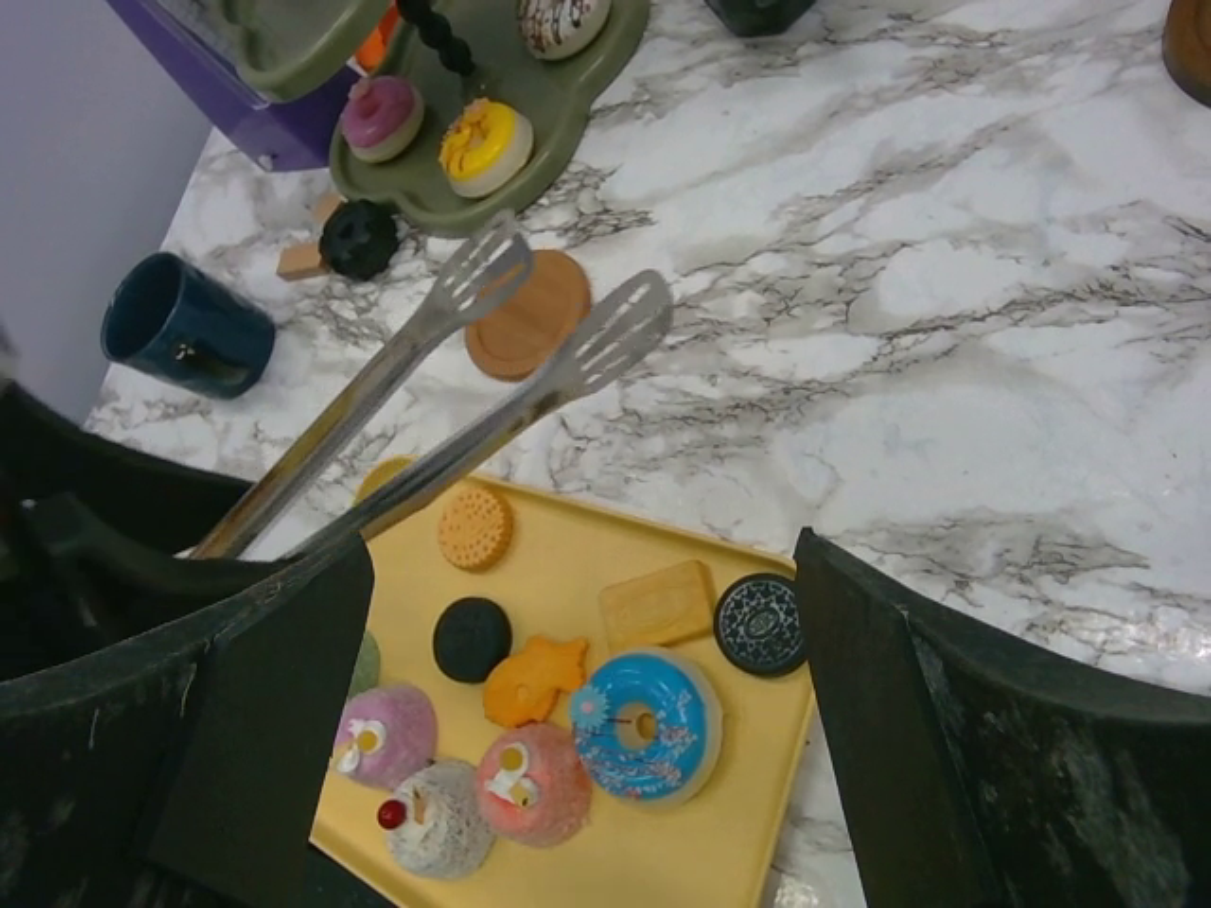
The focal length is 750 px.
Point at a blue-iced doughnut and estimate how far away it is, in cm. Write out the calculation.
Location: (646, 714)
Opposite edges: (646, 649), (646, 803)
Apparent span = 803 - 649 = 154 px
Physical span ≈ 6.3 cm
Depth = focal length * physical span / apparent span = 750 * 6.3 / 154 = 30.7 cm
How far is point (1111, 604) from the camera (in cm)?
28.6
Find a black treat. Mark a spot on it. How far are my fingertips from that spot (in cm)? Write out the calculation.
Where the fingertips would meet: pixel (580, 556), depth ≈ 14.9 cm
Black treat: pixel (759, 634), depth ≈ 32.8 cm
Forward = object depth - fingertip depth = 32.8 - 14.9 = 17.9 cm
Right of the fingertips ≈ 7.2 cm
Down from the fingertips ≈ 5.8 cm
Straight-line distance = sqrt(forward^2 + right^2 + down^2) = sqrt(17.9^2 + 7.2^2 + 5.8^2) = 20.1 cm
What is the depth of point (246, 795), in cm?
9.8
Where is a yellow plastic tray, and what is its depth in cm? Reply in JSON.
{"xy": [701, 852], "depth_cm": 32.3}
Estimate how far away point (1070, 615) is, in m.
0.291
